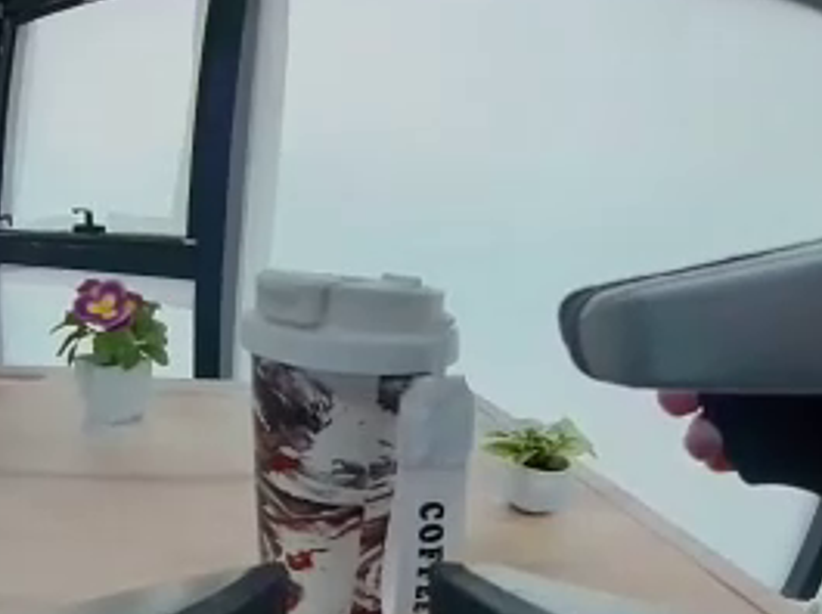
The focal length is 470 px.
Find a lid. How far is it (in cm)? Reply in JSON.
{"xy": [311, 320], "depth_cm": 15.1}
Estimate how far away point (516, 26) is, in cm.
90.9
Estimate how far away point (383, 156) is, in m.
1.03
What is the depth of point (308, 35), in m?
1.02
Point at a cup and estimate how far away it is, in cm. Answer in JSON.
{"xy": [358, 413], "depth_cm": 15.4}
